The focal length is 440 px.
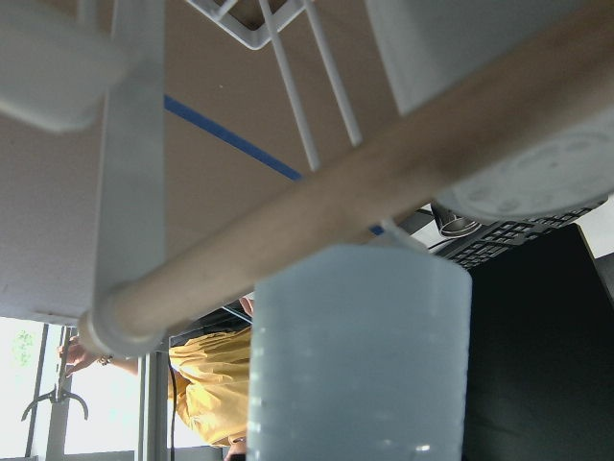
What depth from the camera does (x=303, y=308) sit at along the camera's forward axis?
0.334 ft

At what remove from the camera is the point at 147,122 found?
145 mm

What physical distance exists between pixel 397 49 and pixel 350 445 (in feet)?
0.31

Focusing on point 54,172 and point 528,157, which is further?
point 54,172

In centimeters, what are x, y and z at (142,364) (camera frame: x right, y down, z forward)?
(-22.8, 18.7, 61.1)

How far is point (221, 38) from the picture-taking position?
0.24 m

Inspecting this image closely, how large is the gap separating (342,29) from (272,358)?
0.648 ft

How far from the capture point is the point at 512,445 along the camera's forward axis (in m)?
0.42

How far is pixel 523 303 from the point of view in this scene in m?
0.45

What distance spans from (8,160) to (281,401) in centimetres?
28.6

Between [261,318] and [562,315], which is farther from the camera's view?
[562,315]

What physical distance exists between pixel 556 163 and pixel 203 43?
19.9 centimetres

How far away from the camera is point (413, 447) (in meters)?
0.10

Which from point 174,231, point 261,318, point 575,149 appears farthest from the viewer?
point 174,231

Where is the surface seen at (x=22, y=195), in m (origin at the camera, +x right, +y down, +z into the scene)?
(-0.211, -0.025, 0.327)

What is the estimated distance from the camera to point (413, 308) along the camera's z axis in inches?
3.98

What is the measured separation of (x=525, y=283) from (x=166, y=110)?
0.38 meters

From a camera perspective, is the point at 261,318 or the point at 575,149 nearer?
the point at 575,149

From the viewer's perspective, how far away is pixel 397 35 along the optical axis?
0.363 ft

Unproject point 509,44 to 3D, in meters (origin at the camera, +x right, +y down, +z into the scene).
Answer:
(0.038, -0.035, 0.083)

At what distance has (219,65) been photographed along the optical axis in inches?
9.93

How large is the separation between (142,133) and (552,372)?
0.42 meters

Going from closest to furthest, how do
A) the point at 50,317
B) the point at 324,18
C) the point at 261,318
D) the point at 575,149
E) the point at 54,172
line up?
the point at 575,149 < the point at 261,318 < the point at 324,18 < the point at 54,172 < the point at 50,317
